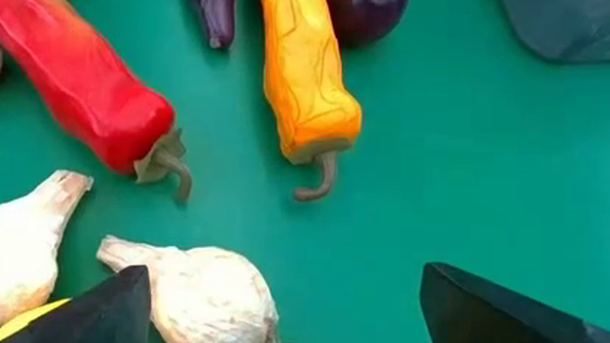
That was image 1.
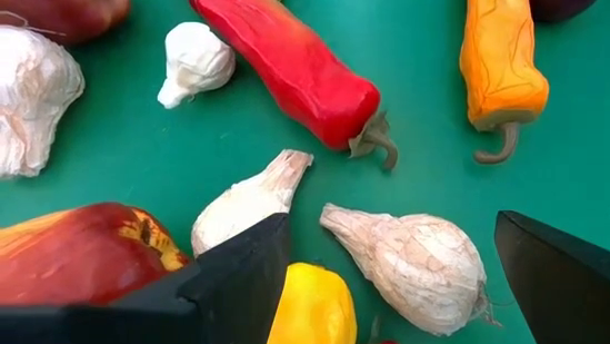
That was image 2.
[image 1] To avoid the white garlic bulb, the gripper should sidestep right.
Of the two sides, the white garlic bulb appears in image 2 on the right.
